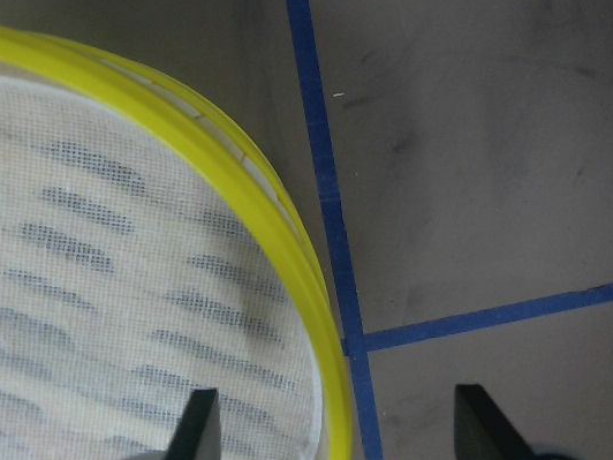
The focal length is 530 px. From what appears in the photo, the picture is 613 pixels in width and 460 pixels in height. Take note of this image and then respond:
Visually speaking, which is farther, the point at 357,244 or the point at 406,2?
the point at 357,244

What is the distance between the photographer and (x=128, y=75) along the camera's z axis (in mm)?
125

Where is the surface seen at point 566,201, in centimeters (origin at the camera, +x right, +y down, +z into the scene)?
(13.0, -1.4, 26.7)

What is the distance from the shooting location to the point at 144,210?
16.2cm

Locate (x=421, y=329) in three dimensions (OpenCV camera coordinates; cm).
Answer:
(5.9, 5.1, 27.6)

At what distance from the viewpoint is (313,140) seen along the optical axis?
24.8 cm

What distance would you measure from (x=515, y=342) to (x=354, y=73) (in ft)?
0.534

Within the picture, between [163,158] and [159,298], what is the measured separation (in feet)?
0.154

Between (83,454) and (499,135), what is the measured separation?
22.1 cm

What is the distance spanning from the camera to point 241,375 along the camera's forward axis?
0.172 meters

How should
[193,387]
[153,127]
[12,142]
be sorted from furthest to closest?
1. [193,387]
2. [12,142]
3. [153,127]

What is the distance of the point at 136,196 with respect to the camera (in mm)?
161

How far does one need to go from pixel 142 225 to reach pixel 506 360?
0.209m

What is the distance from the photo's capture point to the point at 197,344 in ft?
0.559

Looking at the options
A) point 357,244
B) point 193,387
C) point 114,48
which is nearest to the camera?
point 193,387

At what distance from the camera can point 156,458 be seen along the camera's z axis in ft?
0.597

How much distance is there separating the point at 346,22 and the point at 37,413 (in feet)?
0.651

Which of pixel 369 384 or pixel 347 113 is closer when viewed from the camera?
pixel 347 113

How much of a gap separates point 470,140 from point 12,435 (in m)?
0.226

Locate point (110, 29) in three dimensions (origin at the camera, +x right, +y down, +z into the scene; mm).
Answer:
(-86, -88, 229)

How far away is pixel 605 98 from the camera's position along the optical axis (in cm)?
25.7

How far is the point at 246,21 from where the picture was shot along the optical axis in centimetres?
23.3

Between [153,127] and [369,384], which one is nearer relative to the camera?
[153,127]
